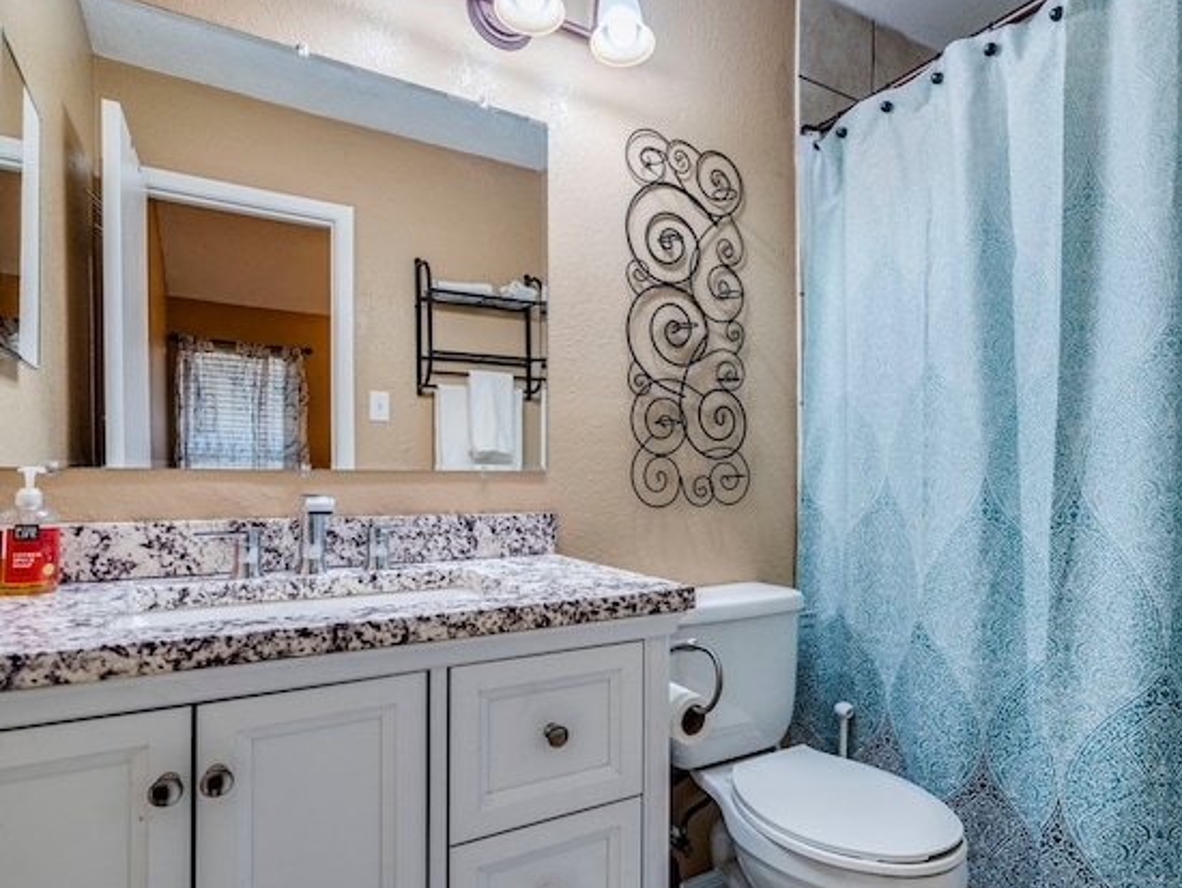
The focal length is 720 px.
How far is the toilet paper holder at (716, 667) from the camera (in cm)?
133.0
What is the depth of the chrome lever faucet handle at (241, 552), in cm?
120.6
